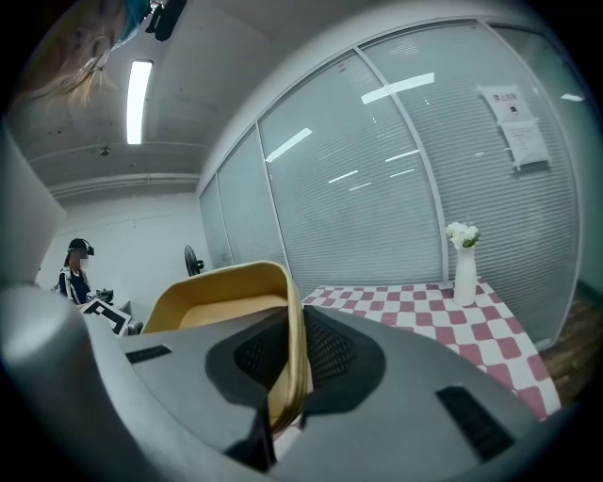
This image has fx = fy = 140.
- est. distance the point at [415, 290] to the point at [220, 251] (meters): 2.42
- camera depth of the point at [276, 190] (meters): 1.16
- the point at [327, 280] depth (meters): 1.00
- depth at the point at [220, 251] (meters): 2.10
- the point at [243, 136] depth value (meters): 1.31
- deeper of the point at [252, 128] and the point at [415, 290]: point at [252, 128]
- the point at [238, 136] to the point at [327, 280] dist (meters): 1.79
